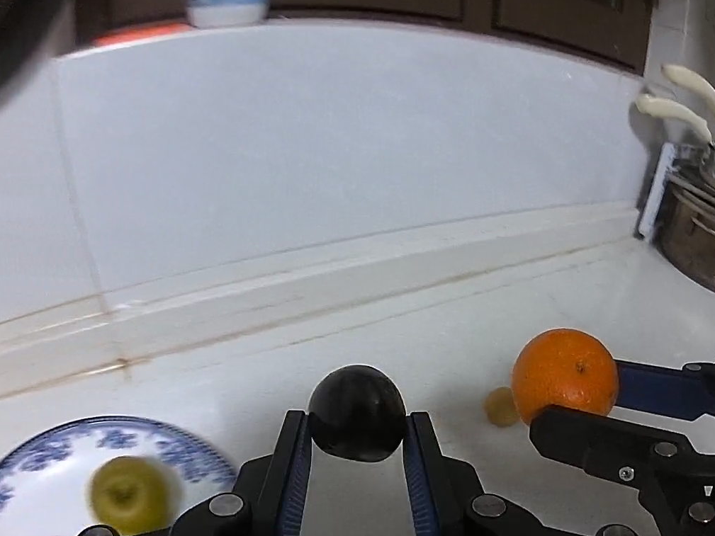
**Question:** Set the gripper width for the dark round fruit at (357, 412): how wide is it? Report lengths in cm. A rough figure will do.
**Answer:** Approx. 3 centimeters.

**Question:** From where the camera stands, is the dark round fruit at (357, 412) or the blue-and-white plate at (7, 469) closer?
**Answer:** The dark round fruit.

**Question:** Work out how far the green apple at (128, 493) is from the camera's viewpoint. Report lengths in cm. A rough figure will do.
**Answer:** Approx. 20 centimeters.

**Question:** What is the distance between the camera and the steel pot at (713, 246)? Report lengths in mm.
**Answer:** Approx. 455 millimeters.

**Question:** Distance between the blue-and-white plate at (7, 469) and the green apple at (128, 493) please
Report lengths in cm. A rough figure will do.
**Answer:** Approx. 13 centimeters.

